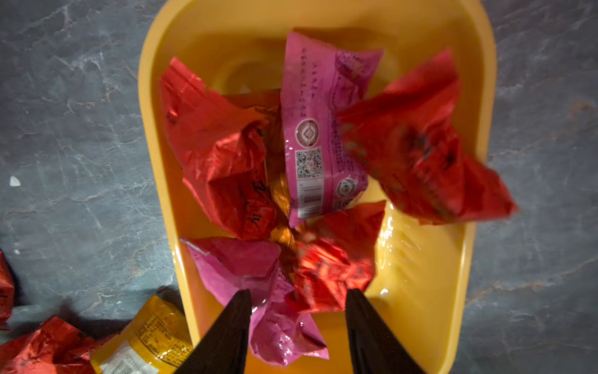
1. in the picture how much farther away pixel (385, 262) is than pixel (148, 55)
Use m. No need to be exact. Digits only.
0.10
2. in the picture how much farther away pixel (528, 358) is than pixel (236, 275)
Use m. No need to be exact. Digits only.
0.11
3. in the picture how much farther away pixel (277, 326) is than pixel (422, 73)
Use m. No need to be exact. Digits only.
0.04
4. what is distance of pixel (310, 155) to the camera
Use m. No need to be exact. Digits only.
0.12
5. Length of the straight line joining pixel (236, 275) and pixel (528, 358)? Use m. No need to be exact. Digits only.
0.32
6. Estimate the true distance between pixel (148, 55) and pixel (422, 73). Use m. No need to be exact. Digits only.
0.12
